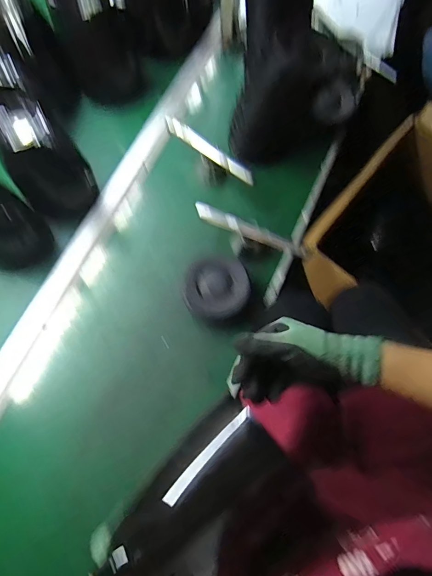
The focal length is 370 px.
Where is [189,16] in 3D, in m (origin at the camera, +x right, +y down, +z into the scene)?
(-0.057, -0.573, 0.773)

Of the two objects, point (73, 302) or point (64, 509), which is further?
point (73, 302)

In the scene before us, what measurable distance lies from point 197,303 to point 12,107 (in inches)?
16.25

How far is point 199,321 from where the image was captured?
634 mm

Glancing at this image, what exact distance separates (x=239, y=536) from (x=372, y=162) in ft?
2.228

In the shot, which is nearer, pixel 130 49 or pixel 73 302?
pixel 73 302

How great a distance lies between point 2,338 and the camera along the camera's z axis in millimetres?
644

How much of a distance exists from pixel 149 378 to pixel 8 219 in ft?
1.077

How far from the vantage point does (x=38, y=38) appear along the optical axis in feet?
2.261

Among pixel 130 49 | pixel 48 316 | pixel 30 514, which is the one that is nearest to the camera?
pixel 30 514

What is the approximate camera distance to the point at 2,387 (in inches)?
23.74

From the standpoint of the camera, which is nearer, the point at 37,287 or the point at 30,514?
the point at 30,514

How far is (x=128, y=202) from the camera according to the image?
727mm

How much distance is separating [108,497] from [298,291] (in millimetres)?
496

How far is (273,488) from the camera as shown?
0.397m

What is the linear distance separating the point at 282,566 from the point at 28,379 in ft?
1.535

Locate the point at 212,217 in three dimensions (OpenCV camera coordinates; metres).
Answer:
(-0.007, -0.123, 0.644)

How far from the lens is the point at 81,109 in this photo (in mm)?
768

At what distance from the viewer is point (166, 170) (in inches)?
29.68

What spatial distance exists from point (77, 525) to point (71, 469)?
0.078 m

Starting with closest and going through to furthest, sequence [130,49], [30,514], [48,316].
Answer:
[30,514] < [48,316] < [130,49]

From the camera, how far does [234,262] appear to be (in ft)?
2.093

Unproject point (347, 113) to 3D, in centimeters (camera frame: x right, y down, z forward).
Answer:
(27.7, -36.7, 76.9)
